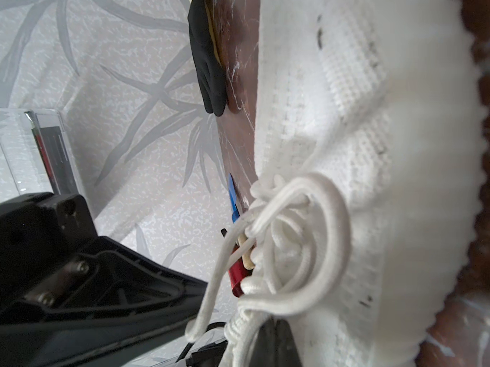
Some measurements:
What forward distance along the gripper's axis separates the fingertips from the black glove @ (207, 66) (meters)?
0.345 m forward.
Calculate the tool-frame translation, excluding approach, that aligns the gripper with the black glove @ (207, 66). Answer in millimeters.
Move 93 mm left and 82 mm up.
